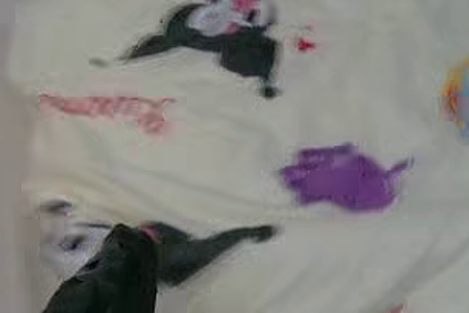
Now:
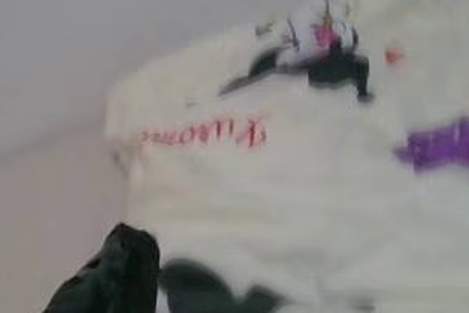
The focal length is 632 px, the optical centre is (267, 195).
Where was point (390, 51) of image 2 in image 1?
[301, 36]
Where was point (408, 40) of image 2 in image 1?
[321, 26]
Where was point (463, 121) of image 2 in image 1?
[347, 150]
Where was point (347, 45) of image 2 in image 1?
[260, 22]
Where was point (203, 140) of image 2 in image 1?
[104, 116]
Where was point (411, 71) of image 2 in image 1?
[317, 68]
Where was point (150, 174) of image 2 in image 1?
[50, 147]
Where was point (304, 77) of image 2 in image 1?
[214, 52]
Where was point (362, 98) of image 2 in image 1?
[265, 93]
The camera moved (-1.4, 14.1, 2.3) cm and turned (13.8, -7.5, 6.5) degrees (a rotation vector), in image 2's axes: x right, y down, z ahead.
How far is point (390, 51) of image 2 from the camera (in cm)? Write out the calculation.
In image 1: (301, 36)
Lens distortion: small
Corrected for the turn = (301, 36) rotated by (-13.8, 7.5, -6.5) degrees = (373, 183)
Parallax in y = 183 - 51 = 132 px
Pixels from centre = 183 - 195 = -12 px
Depth = (focal length * move down - pixels from centre * move ahead) / parallax = (632 * 14.1 - (-12) * 2.3) / 132 = (8911.2 - (-27.6)) / 132 = 8938.8 / 132 = 67.7 cm
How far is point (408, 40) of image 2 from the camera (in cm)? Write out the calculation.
In image 1: (321, 26)
Lens distortion: small
Corrected for the turn = (321, 26) rotated by (-13.8, 7.5, -6.5) degrees = (392, 171)
Parallax in y = 171 - 40 = 131 px
Pixels from centre = 171 - 195 = -24 px
Depth = (focal length * move down - pixels from centre * move ahead) / parallax = (632 * 14.1 - (-24) * 2.3) / 131 = (8911.2 - (-55.2)) / 131 = 8966.4 / 131 = 68.4 cm
